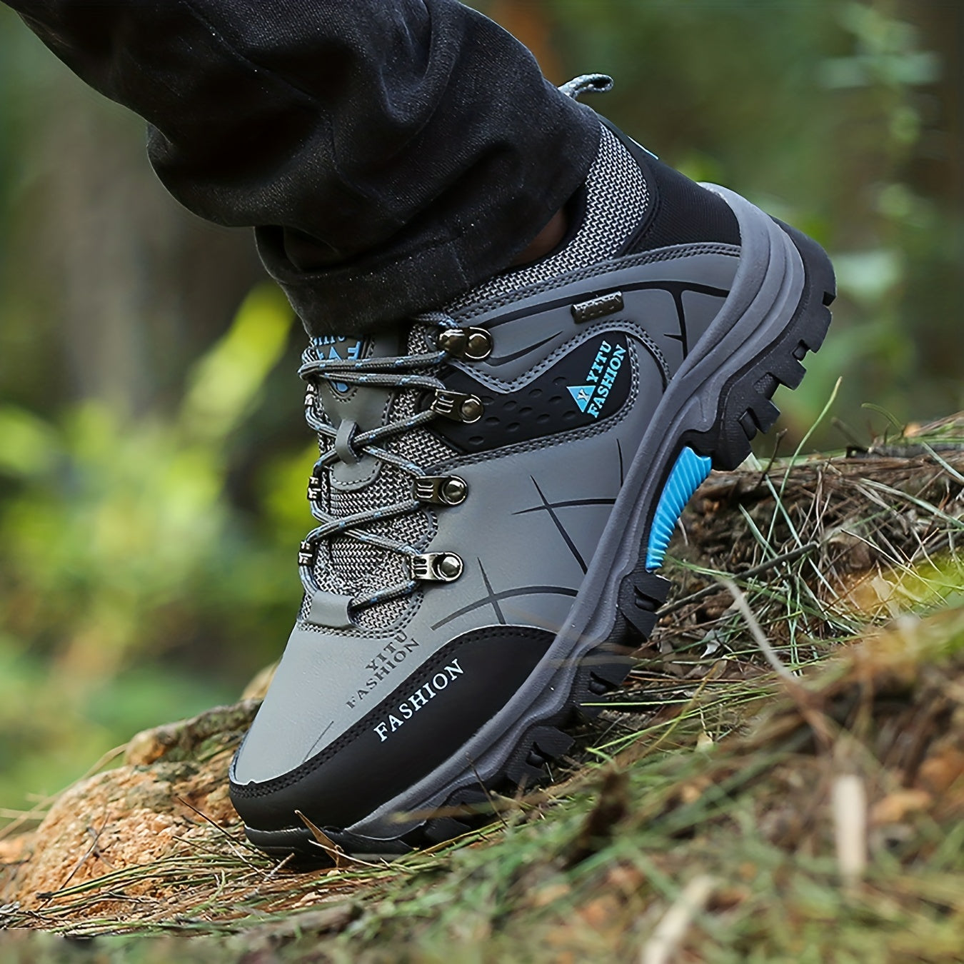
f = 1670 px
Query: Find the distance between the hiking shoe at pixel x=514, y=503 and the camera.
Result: around 581 mm
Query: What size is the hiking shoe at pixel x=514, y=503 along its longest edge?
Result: around 279 mm
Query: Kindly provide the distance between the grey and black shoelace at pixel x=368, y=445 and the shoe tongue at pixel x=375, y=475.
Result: around 11 mm
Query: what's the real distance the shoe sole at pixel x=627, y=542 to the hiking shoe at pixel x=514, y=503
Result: around 44 mm
